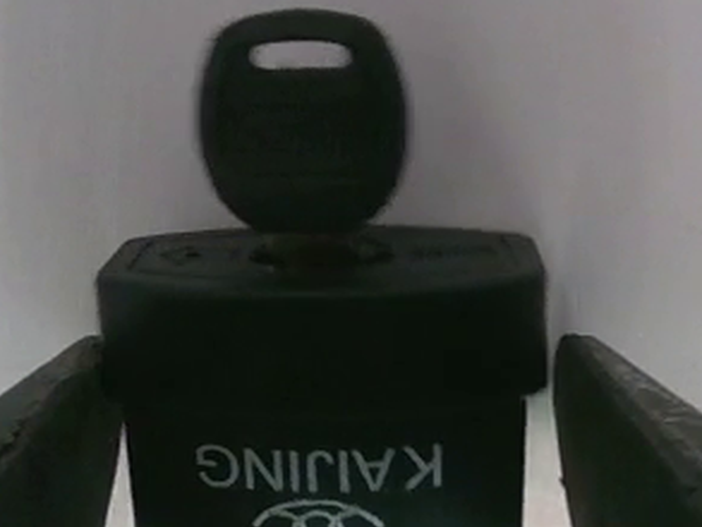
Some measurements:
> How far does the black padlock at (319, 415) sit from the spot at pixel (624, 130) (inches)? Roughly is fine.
2 in
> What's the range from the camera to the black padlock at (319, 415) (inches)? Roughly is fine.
5 in
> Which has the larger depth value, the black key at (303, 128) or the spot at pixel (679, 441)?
the black key at (303, 128)
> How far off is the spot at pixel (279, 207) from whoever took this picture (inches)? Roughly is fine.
5 in
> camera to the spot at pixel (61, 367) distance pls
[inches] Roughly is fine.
5 in
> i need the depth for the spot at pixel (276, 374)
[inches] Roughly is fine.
5 in
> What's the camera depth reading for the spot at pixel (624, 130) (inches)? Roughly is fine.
6 in
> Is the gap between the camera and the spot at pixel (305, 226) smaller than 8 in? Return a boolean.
true
